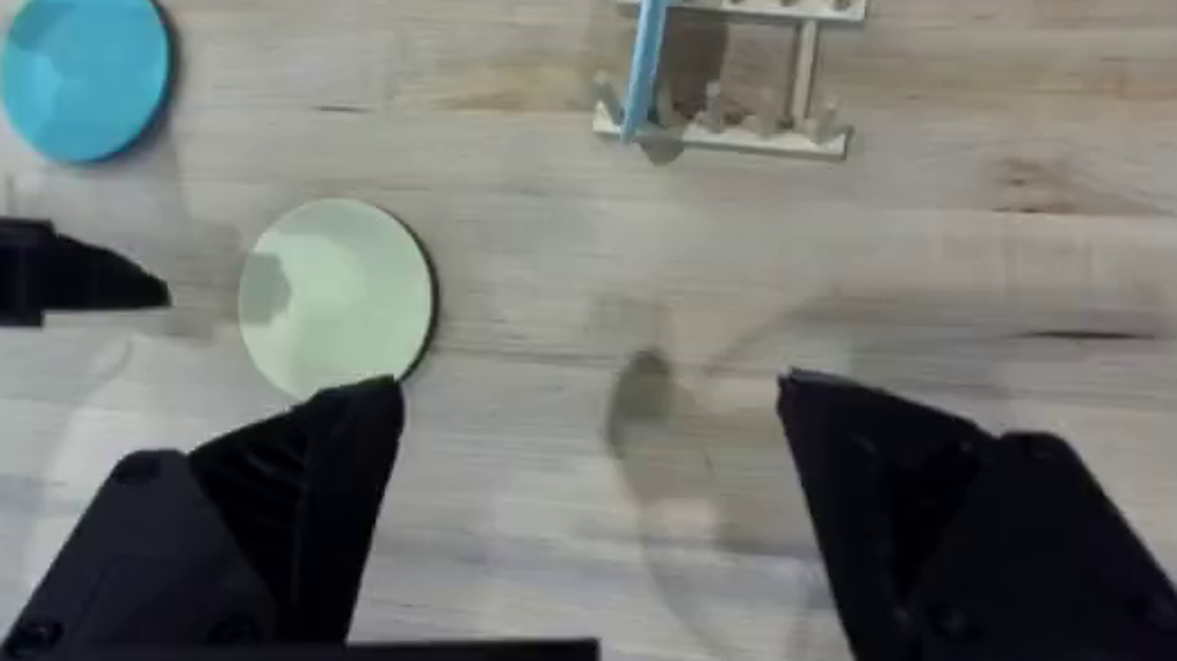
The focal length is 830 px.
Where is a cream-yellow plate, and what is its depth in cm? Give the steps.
Location: (336, 288)
Endpoints: (241, 314), (432, 273)
Span in pixels = sqrt((432 - 241)^2 + (314 - 273)^2) = 195 px
True span ≈ 11.7 cm
Distance = focal length * true span / span in pixels = 830 * 11.7 / 195 = 49.8 cm
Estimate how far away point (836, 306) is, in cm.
41.8
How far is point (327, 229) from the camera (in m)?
0.470
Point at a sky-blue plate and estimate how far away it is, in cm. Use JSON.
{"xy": [84, 73], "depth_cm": 49.7}
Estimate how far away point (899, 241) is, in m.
0.413
